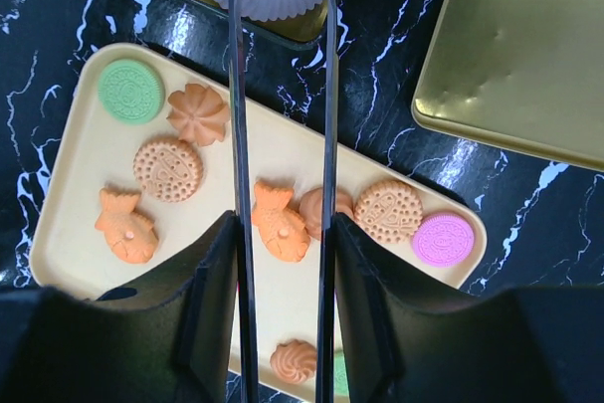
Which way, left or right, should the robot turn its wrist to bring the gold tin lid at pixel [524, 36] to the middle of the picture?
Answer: right
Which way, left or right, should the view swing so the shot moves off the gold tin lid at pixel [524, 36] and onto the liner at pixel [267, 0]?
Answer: left
